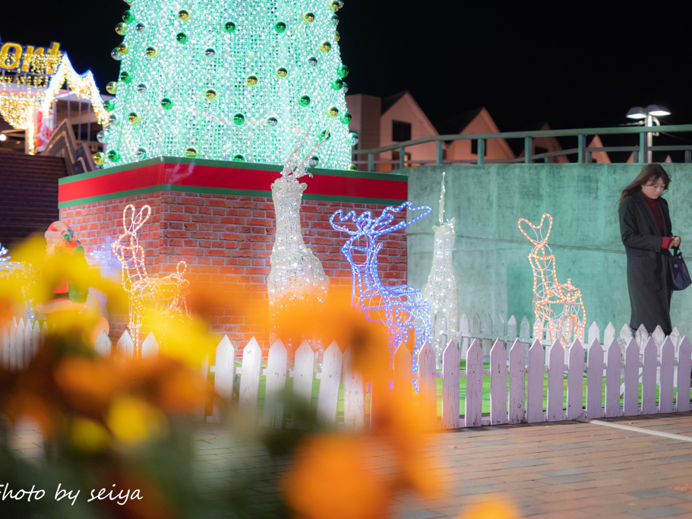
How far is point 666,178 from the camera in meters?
11.5

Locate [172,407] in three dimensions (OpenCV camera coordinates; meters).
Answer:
(-0.32, 0.27, 1.32)

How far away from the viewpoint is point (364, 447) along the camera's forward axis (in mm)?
5530

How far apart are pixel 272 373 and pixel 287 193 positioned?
253 centimetres

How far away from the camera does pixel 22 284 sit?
12.3 meters

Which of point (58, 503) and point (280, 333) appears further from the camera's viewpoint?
point (280, 333)

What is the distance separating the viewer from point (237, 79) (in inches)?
371

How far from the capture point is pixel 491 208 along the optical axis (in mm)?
13219

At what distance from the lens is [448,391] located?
646cm

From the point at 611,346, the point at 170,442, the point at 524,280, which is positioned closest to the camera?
the point at 170,442

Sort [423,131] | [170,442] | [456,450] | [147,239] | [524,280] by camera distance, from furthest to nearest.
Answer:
[423,131]
[524,280]
[147,239]
[456,450]
[170,442]

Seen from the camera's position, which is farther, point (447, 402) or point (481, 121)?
point (481, 121)

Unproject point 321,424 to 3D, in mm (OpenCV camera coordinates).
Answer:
(-40, 274, 1206)

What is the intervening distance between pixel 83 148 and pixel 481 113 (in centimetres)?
3278

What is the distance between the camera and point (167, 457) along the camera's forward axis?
1.20m

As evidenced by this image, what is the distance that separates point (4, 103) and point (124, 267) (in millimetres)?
27152

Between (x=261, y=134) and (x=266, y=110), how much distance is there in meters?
0.31

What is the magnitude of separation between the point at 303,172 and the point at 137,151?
2.65 m

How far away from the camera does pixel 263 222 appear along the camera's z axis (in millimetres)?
9416

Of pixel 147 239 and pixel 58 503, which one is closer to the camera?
pixel 58 503

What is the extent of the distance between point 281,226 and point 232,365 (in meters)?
1.90

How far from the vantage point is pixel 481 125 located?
164 ft

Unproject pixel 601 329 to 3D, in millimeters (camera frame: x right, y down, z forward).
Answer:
(4331, 1182, 12201)
